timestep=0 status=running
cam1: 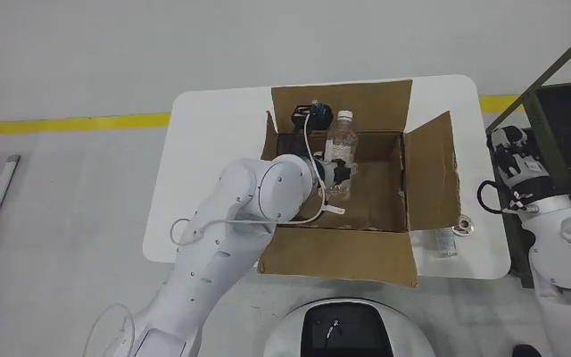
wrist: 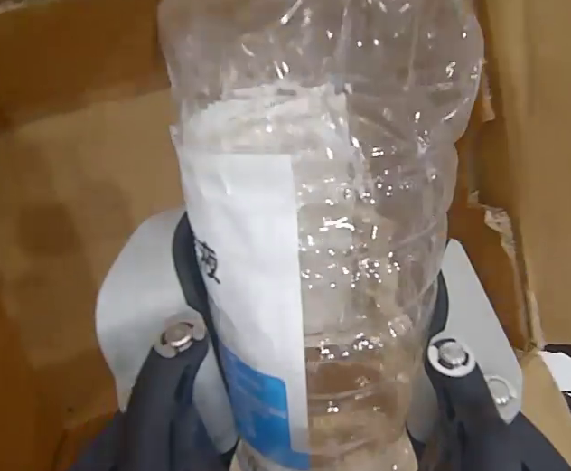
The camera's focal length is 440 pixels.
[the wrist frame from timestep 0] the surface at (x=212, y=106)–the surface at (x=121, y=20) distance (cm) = 15.5
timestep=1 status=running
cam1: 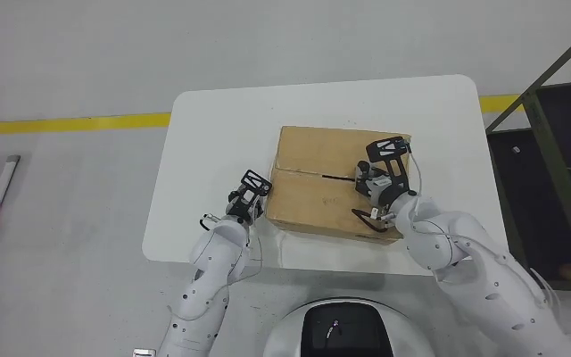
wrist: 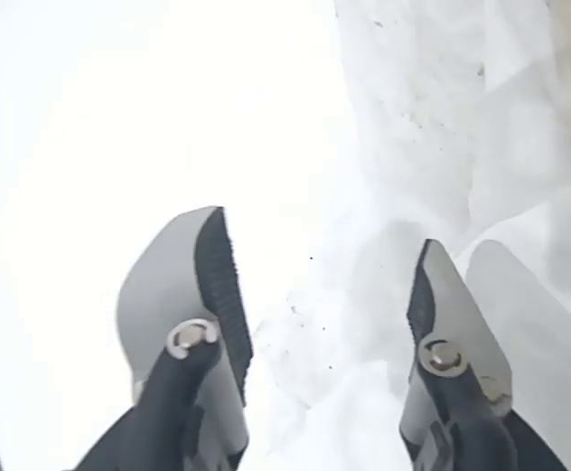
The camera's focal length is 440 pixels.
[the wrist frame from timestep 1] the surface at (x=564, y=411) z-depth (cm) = 13.6
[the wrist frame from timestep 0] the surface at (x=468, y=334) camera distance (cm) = 9.6
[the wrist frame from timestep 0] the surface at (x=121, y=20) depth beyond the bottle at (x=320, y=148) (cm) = 12.4
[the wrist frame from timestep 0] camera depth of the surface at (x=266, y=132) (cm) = 7.3
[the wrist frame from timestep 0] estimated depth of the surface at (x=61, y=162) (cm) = 30.3
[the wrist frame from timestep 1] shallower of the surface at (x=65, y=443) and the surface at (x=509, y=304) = surface at (x=509, y=304)
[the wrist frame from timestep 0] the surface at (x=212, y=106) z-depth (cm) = 7.5
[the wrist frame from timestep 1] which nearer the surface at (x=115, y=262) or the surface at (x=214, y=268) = surface at (x=214, y=268)
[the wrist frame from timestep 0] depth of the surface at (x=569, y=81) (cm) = 19.6
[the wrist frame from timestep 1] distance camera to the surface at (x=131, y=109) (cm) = 25.9
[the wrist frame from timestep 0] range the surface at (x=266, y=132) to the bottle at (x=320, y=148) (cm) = 0.9
